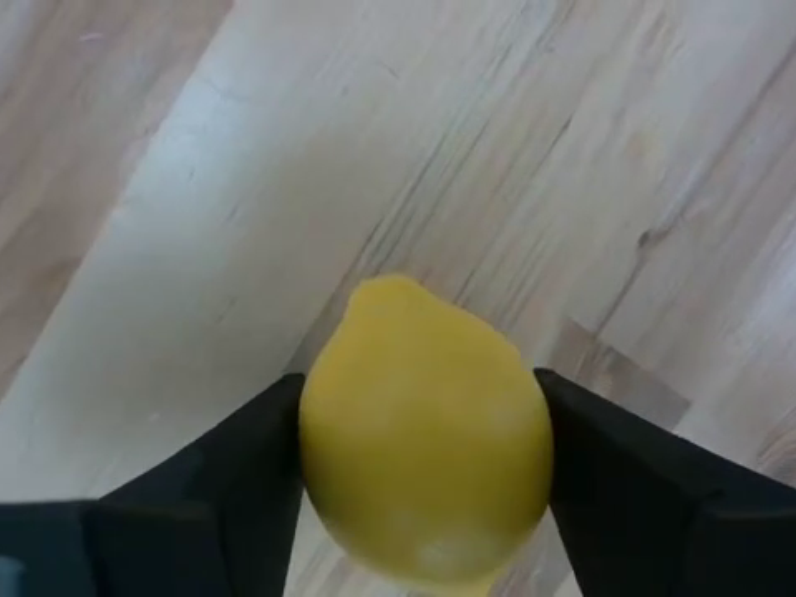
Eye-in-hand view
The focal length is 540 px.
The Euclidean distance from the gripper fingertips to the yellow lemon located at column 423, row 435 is 31 mm.
